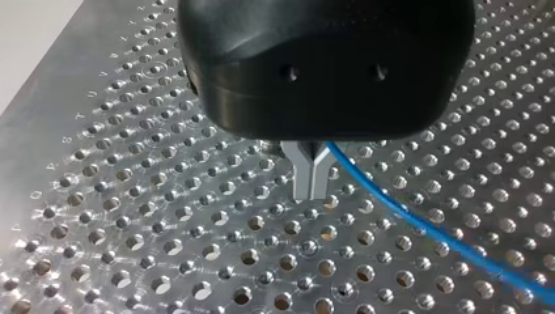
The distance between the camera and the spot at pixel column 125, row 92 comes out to 11 inches.
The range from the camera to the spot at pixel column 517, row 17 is 14 inches.
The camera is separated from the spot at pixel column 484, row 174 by 10 inches.
